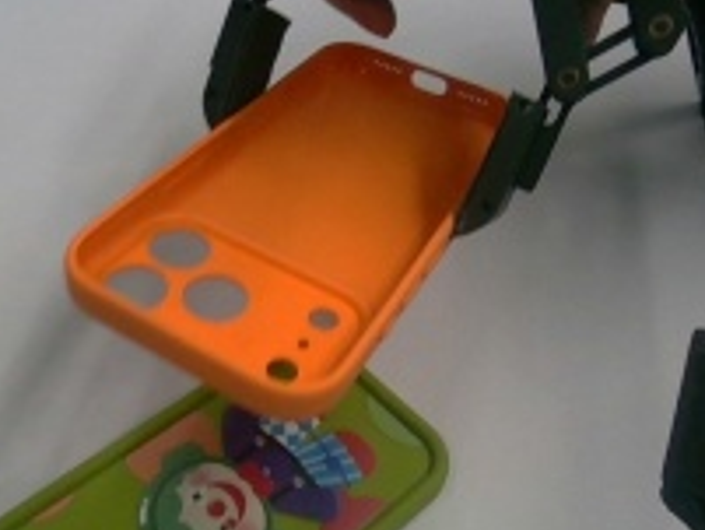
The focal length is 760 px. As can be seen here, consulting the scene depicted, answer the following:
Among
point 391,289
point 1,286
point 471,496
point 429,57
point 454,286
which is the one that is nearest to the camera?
point 391,289

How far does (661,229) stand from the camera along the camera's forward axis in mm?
366

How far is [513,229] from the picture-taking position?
1.141ft

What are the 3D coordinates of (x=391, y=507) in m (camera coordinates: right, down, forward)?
(0.011, 0.074, 0.234)

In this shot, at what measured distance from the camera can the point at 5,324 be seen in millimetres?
263

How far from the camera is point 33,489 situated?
0.22 metres

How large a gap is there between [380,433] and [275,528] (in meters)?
0.05

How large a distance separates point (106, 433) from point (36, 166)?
0.14 m

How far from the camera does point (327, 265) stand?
0.671 ft

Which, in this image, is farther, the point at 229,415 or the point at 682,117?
the point at 682,117

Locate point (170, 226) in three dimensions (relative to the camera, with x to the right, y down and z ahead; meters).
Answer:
(-0.050, -0.010, 0.203)

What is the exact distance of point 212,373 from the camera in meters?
0.17

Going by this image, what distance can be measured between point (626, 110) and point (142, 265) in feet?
1.04

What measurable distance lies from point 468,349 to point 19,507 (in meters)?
0.17

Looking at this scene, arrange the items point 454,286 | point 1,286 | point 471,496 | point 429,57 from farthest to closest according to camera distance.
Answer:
point 429,57 > point 454,286 > point 1,286 > point 471,496

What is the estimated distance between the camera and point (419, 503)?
23.6 cm

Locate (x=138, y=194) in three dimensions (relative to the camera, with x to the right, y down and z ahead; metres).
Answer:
(-0.057, -0.019, 0.196)

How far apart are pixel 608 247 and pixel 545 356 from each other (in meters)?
0.07

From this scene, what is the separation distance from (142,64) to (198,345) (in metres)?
0.26

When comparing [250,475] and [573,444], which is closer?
[250,475]

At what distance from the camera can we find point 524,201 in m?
0.36

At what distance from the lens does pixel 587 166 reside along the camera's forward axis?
0.39 metres

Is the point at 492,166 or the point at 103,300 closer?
the point at 103,300
